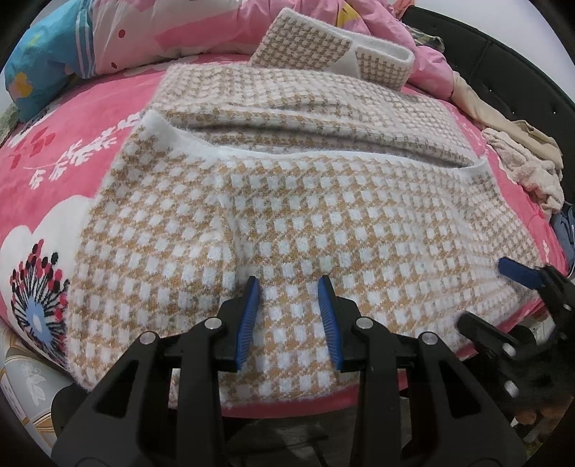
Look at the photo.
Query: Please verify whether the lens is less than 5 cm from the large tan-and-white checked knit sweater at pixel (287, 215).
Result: no
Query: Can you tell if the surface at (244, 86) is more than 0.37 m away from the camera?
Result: no
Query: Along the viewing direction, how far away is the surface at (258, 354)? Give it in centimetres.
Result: 9.6 cm
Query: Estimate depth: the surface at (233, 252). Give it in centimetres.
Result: 11.1 cm
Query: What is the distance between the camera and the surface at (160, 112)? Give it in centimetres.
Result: 14.0 cm
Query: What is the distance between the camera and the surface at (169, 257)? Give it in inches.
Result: 4.1 in
